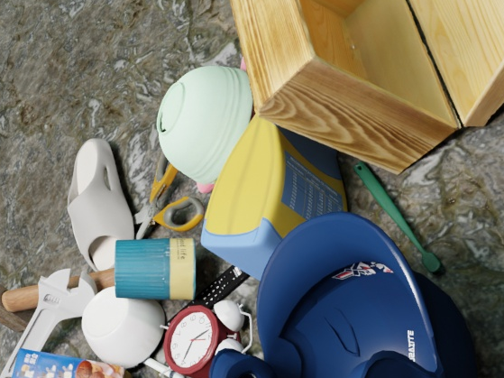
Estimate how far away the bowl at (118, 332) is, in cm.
115.1
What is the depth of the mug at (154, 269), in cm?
111.6
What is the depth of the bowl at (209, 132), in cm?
102.3
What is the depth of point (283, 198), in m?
0.93
